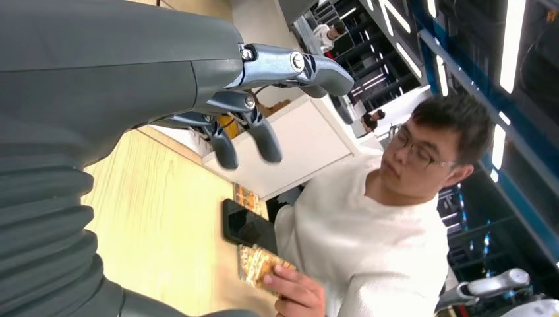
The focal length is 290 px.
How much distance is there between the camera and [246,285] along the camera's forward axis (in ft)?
1.599

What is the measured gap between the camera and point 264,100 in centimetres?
76.4
